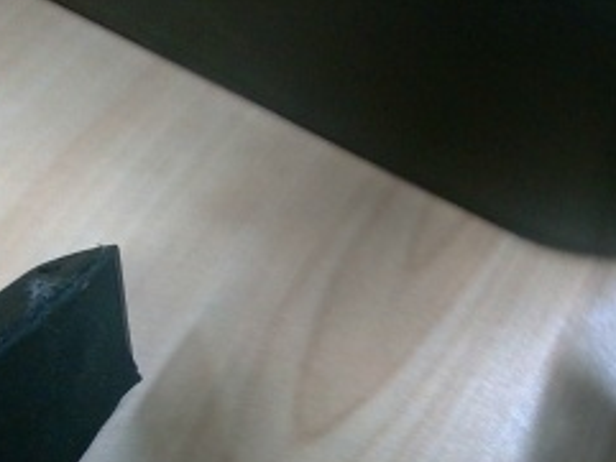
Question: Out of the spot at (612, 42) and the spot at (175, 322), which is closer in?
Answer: The spot at (612, 42) is the nearer one.

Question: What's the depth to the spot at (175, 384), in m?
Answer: Approximately 0.103 m.

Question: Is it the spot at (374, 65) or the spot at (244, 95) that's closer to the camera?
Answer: The spot at (374, 65) is closer.

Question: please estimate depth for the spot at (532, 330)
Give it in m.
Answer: It's roughly 0.105 m from the lens.

